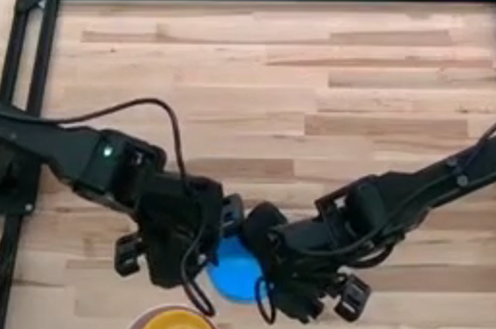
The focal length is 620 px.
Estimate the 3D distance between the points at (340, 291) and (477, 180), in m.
0.247
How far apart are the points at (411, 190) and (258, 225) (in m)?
0.219
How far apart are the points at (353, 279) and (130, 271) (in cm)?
28.7
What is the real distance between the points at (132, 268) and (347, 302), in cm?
27.6
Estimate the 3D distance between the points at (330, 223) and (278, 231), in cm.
6.0
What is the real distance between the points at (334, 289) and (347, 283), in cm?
1.9
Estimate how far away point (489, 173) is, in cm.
64.3
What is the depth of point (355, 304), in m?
0.782
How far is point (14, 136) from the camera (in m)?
0.650
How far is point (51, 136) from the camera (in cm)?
66.3
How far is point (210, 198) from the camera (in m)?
0.688
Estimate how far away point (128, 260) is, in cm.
78.5
